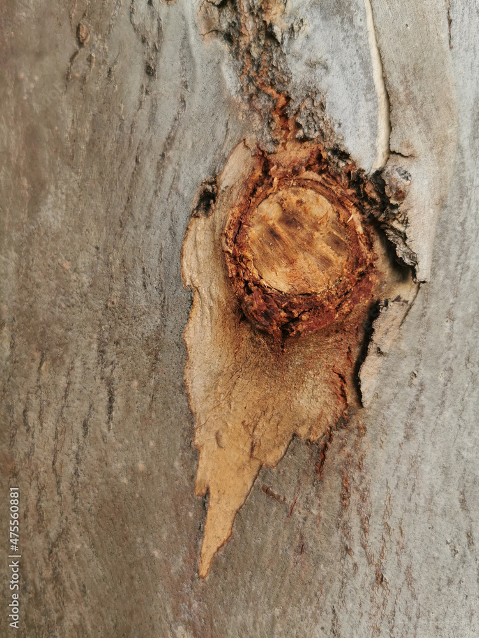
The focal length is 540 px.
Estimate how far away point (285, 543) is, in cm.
20.9
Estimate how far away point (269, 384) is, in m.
0.214
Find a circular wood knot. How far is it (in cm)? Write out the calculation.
Location: (299, 252)
Edges: (288, 335), (309, 171)
Apparent size = √((309 − 288)² + (335 − 171)²) = 165 px
Physical size ≈ 6.5 cm
Distance from the camera = focal length × physical size ÷ apparent size = 540 × 6.5 ÷ 165 = 21.3 cm
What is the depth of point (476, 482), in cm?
20.7
